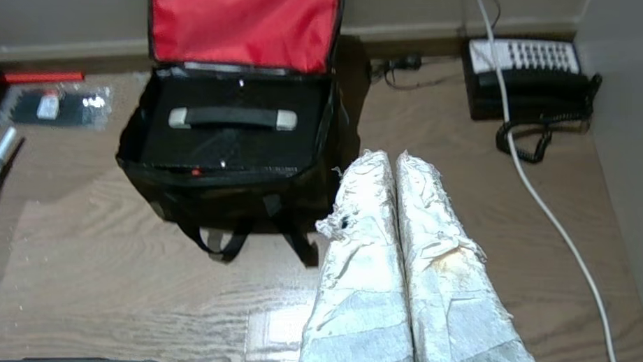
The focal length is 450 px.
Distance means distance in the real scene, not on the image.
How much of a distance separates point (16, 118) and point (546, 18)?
106.0 centimetres

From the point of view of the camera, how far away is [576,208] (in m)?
0.73

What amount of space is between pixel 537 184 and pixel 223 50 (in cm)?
57.8

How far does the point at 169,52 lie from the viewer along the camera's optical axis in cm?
78.1

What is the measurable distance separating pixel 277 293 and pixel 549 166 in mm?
518

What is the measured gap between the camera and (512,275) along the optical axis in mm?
692

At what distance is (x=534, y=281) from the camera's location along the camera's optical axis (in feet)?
2.24

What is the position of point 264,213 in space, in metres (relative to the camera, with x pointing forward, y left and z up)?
(0.726, 0.089, -0.053)

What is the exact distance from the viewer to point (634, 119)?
0.66 metres

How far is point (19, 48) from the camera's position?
947mm

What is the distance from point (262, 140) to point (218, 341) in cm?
31.4

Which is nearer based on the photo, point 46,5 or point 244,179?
point 244,179

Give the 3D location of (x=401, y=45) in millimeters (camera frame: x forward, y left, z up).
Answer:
(888, -158, 264)

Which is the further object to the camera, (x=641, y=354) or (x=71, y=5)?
(x=71, y=5)

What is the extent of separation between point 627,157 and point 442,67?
0.38 m

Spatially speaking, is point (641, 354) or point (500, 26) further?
point (500, 26)

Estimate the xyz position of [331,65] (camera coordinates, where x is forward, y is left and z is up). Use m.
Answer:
(0.719, -0.017, 0.181)

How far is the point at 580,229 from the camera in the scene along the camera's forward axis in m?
0.71

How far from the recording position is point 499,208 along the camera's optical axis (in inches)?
29.38

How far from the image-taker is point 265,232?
775mm

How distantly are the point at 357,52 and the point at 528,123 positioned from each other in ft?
1.17
